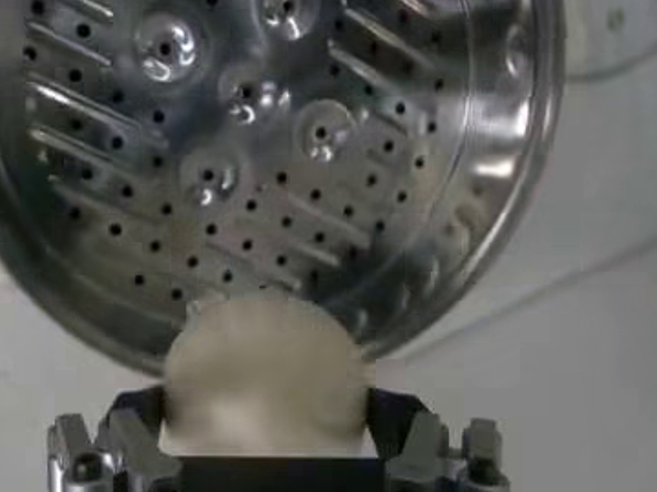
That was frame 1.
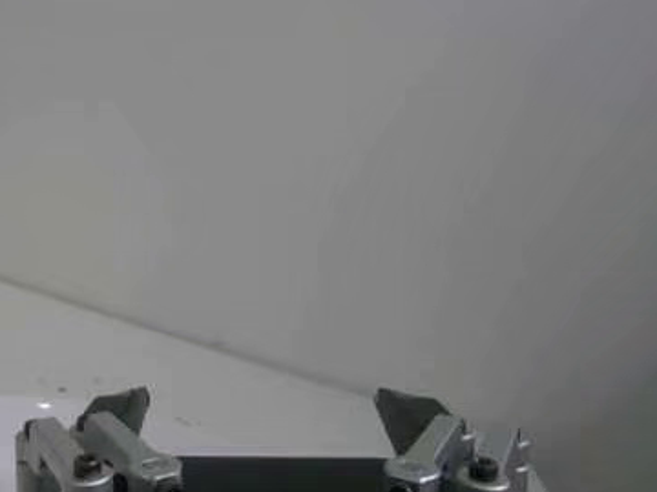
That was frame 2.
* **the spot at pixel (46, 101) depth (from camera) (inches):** 20.1
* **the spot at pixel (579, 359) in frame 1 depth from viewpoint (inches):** 25.4
